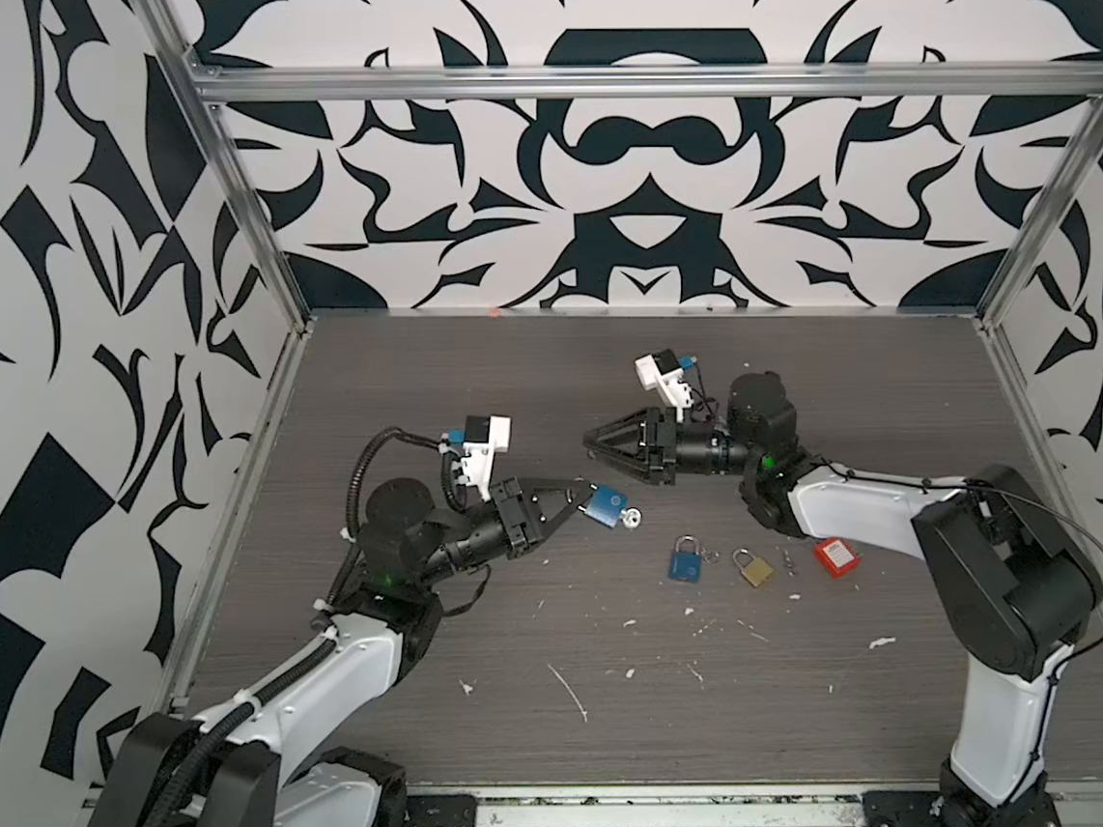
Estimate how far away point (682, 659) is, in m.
0.88
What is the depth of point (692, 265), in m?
1.22
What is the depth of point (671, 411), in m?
0.78
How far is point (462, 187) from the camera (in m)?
1.09
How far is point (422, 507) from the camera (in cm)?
63.3
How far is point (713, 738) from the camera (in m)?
0.82
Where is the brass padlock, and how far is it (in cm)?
(757, 570), 94.7 cm
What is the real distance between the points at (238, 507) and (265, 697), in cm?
64.8
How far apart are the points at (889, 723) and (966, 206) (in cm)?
76.5
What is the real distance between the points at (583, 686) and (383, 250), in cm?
74.4
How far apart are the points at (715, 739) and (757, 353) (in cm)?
63.6
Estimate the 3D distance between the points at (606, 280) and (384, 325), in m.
0.39
